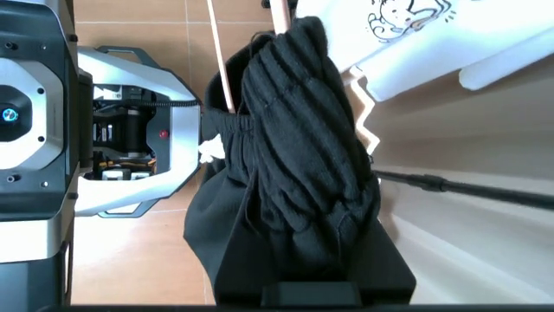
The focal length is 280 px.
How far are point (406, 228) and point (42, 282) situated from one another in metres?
1.118

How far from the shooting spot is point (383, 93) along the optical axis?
977 millimetres

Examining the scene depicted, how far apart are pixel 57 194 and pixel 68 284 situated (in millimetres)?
128

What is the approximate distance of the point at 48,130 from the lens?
1.164 feet

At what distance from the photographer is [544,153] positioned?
0.574 metres

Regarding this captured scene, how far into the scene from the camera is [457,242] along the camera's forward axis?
818 mm

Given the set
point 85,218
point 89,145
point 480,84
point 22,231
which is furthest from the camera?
point 85,218

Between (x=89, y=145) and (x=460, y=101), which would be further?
(x=460, y=101)

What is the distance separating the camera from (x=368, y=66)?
36.36 inches

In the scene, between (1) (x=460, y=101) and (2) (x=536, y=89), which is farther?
(1) (x=460, y=101)

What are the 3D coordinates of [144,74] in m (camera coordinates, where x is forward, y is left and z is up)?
(0.955, 0.450, 0.286)

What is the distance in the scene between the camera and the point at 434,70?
70.4 centimetres

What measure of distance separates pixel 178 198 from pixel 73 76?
3.047 feet

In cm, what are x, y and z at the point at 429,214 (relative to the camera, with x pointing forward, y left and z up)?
(97.9, -54.7, -20.0)

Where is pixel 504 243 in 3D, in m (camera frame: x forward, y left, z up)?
(0.688, -0.575, -0.215)

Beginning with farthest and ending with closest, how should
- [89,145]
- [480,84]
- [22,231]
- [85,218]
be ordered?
[85,218] > [480,84] > [89,145] > [22,231]

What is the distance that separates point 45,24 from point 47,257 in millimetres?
300

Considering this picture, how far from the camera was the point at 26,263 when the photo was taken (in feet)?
1.138

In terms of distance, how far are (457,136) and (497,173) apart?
23.5 centimetres

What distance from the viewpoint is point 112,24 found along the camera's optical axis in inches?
45.99

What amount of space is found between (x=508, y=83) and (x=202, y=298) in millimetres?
1359

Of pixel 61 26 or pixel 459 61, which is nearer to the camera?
pixel 61 26

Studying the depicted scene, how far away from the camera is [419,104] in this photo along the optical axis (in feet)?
3.006
